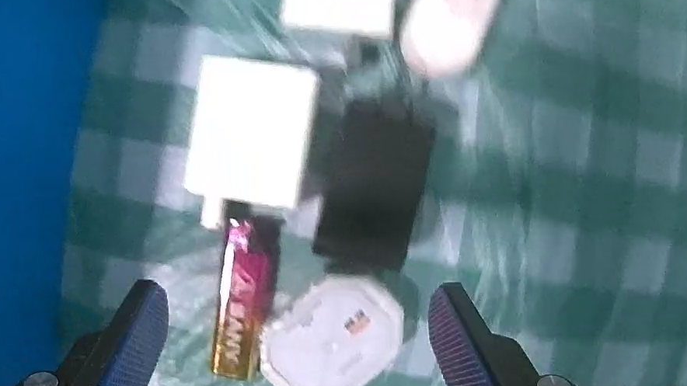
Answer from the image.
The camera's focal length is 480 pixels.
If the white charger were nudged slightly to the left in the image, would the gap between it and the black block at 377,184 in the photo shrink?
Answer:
no
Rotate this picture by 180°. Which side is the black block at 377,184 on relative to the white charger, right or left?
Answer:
left
